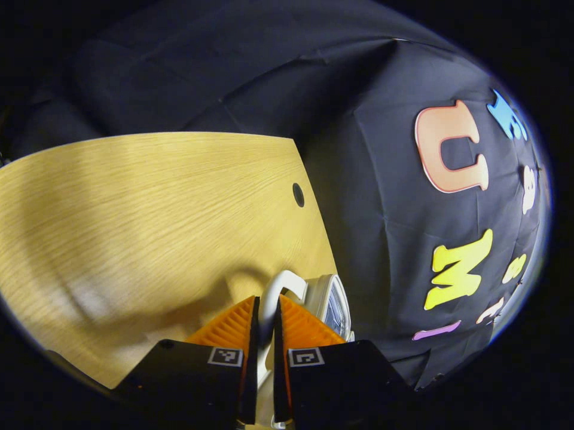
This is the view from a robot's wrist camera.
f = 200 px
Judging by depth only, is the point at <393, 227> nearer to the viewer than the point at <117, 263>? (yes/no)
no
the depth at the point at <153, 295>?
84 millimetres
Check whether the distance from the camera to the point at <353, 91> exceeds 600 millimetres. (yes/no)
no
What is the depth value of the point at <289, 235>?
282 millimetres
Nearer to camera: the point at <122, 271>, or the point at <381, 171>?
the point at <122, 271>
